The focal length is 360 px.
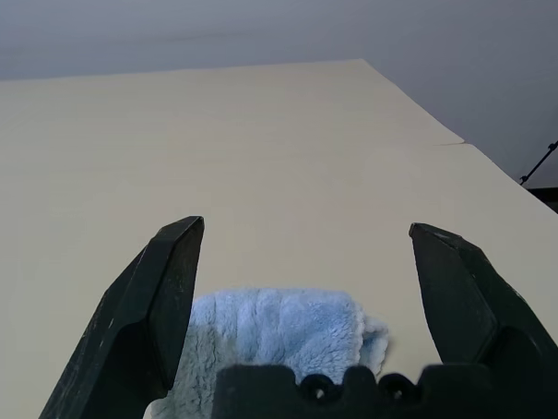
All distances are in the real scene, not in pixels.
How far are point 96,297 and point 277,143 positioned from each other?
0.939 ft

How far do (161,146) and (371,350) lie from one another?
1.321ft

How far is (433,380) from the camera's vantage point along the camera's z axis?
0.061 m

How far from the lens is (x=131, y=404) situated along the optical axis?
0.072 meters

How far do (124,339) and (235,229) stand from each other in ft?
0.824

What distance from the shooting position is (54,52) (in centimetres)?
74.5

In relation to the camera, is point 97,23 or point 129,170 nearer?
point 129,170

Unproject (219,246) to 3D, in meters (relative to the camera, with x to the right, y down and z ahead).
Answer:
(-0.049, 0.031, 0.301)

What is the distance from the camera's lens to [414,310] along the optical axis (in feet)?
0.750

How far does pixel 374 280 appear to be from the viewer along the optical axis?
25.2 centimetres

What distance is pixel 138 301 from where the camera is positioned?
0.076 metres

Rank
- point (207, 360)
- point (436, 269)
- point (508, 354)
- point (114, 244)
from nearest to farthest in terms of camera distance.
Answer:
point (508, 354)
point (436, 269)
point (207, 360)
point (114, 244)

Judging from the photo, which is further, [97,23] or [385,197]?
[97,23]

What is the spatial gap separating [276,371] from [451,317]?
57 millimetres

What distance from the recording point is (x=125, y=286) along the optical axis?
8.2cm

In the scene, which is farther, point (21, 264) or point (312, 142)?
point (312, 142)

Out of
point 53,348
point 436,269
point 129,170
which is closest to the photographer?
point 436,269

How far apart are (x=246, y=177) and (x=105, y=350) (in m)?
0.340

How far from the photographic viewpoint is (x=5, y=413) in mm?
197

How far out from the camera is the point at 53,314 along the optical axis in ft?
0.841

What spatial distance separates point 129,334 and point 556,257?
0.964 feet

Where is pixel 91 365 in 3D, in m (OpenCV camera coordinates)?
(-0.033, 0.027, 0.063)

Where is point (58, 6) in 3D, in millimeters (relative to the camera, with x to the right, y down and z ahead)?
(-431, -396, 700)
